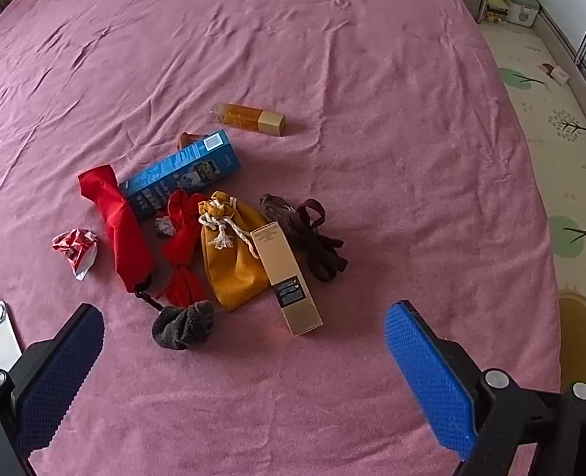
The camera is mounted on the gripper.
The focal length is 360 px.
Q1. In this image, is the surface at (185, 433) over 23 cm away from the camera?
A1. Yes.

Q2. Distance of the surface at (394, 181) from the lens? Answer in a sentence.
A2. The distance between the lens and the surface at (394, 181) is 48.4 cm.

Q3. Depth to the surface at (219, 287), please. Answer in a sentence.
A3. In camera coordinates, the surface at (219, 287) has a depth of 42.1 cm.

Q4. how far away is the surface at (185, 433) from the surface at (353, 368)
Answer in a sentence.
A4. The straight-line distance between the surface at (353, 368) and the surface at (185, 433) is 20.8 cm.

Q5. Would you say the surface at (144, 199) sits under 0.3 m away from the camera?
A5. No.

